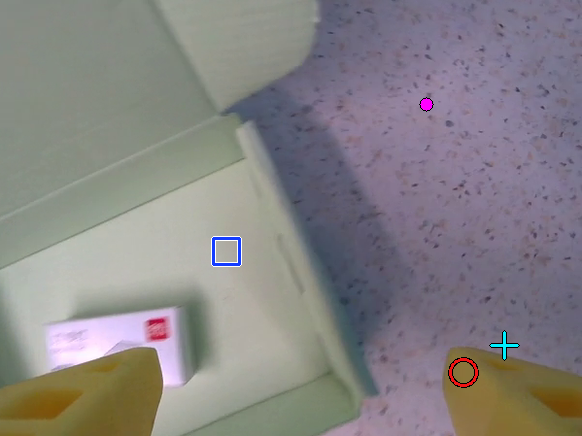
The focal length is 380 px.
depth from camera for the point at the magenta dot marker approximately 16.8 centimeters
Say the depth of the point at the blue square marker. approximately 16.6 centimeters
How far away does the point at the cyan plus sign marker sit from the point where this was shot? approximately 15.5 centimeters
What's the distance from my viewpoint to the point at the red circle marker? approximately 8.2 centimeters
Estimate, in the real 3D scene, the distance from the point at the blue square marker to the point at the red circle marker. approximately 10.8 centimeters
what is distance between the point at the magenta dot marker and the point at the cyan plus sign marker approximately 10.8 centimeters
